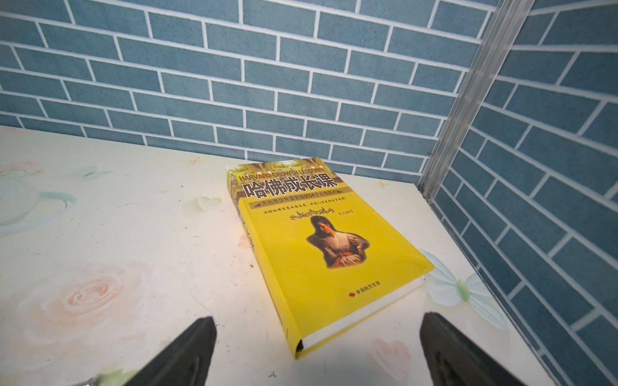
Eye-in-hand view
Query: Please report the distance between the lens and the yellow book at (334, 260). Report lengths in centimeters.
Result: 23.1cm
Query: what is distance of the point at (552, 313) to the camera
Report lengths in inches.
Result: 10.5in
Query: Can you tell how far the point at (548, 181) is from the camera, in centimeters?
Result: 28.9cm
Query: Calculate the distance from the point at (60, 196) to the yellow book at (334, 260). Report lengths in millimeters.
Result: 385mm
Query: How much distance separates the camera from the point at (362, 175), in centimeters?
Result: 51.4cm
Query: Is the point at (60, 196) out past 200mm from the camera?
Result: Yep
